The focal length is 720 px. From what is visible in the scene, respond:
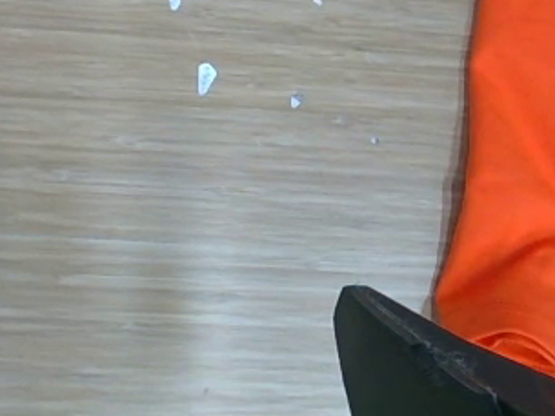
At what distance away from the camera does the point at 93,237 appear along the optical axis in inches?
13.35

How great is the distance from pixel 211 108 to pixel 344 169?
7.4 cm

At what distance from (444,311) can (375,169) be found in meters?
0.08

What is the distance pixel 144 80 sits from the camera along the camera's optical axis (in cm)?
35.0

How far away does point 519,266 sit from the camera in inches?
14.68

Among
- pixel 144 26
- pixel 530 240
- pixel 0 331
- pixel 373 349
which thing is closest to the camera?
pixel 373 349

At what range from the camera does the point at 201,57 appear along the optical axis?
357 mm

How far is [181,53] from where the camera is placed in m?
0.35

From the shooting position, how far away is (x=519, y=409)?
0.283 feet

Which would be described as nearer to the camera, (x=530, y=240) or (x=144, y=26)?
(x=144, y=26)

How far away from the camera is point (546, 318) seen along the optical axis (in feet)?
1.19

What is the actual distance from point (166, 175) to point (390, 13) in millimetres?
143

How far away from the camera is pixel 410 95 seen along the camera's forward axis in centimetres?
38.1

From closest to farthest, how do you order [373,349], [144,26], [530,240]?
[373,349], [144,26], [530,240]

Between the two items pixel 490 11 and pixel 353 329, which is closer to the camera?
pixel 353 329

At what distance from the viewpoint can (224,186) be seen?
35.6 centimetres

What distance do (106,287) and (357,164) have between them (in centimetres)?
14.0

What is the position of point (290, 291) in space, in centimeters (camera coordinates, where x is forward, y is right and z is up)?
(36.0, 0.5, -4.2)

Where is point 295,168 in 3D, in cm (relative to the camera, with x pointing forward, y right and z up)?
(36.5, 0.8, 2.0)

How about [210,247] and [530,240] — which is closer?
[210,247]

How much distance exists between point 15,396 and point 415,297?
0.20 meters

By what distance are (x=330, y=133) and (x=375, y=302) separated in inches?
9.40

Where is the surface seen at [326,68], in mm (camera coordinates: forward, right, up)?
(372, 24, 71)
